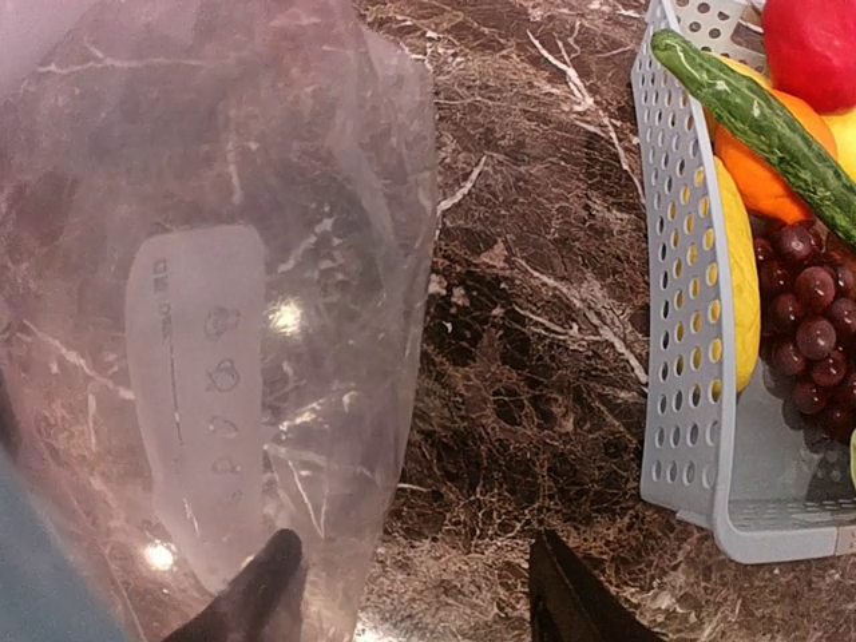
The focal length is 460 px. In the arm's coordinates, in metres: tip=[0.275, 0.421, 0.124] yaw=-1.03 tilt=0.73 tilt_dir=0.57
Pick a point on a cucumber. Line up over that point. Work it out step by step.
Cucumber: at (741, 106)
Spot straight below the gripper: (425, 503)
Error right in the picture ~ 0.132 m
Error up in the picture ~ 0.146 m
Picture right, in the arm's axes = (cos(yaw), sin(yaw)) = (cos(-1.03), sin(-1.03)) = (0.515, -0.857)
Picture up, in the arm's axes = (-sin(yaw), cos(yaw)) = (0.857, 0.515)
Move = error right * picture right + error up * picture up = 0.132 * (0.515, -0.857) + 0.146 * (0.857, 0.515) = (0.193, -0.038) m
Target = tip + move = (0.275, 0.421) + (0.193, -0.038) = (0.468, 0.383) m
Length of the move = sqrt(0.193**2 + (-0.038)**2) = 0.197 m
Lined up before the move (within 0.02 m)? 0.197 >= 0.02, so no
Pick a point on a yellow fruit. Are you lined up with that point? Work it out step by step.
Yellow fruit: at (741, 253)
Spot straight below the gripper: (425, 503)
Error right in the picture ~ 0.146 m
Error up in the picture ~ 0.101 m
Picture right, in the arm's axes = (cos(yaw), sin(yaw)) = (cos(-1.03), sin(-1.03)) = (0.515, -0.857)
Picture up, in the arm's axes = (-sin(yaw), cos(yaw)) = (0.857, 0.515)
Move = error right * picture right + error up * picture up = 0.146 * (0.515, -0.857) + 0.101 * (0.857, 0.515) = (0.162, -0.073) m
Target = tip + move = (0.275, 0.421) + (0.162, -0.073) = (0.437, 0.348) m
Length of the move = sqrt(0.162**2 + (-0.073)**2) = 0.178 m
Lined up (within 0.02 m)? 0.178 >= 0.02, so no
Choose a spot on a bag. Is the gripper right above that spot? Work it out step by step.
Bag: at (218, 163)
Spot straight below the gripper: (425, 503)
Error right in the picture ~ -0.126 m
Error up in the picture ~ 0.189 m
Picture right, in the arm's axes = (cos(yaw), sin(yaw)) = (cos(-1.03), sin(-1.03)) = (0.515, -0.857)
Picture up, in the arm's axes = (-sin(yaw), cos(yaw)) = (0.857, 0.515)
Move = error right * picture right + error up * picture up = -0.126 * (0.515, -0.857) + 0.189 * (0.857, 0.515) = (0.097, 0.205) m
Target = tip + move = (0.275, 0.421) + (0.097, 0.205) = (0.372, 0.626) m
Length of the move = sqrt(0.097**2 + 0.205**2) = 0.227 m
Lined up (within 0.02 m)? 0.227 >= 0.02, so no
